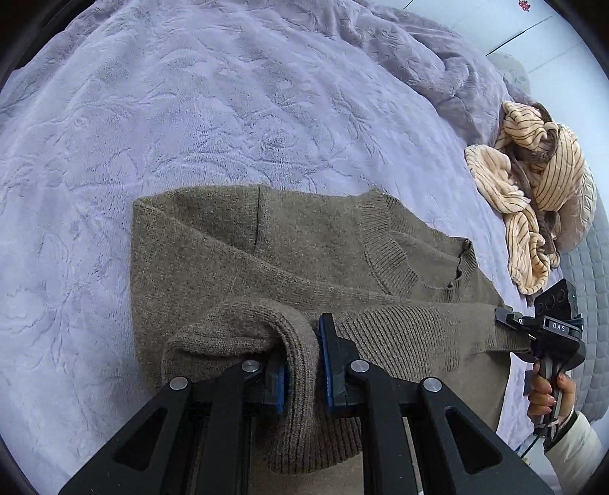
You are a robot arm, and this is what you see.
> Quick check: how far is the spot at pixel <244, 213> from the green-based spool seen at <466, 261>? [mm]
I can't see the green-based spool here.
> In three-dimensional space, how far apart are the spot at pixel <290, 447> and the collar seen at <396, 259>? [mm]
143 millimeters
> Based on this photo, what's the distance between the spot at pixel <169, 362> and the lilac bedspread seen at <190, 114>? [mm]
144 millimeters
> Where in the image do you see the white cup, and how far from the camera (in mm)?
The camera can't see the white cup from here.
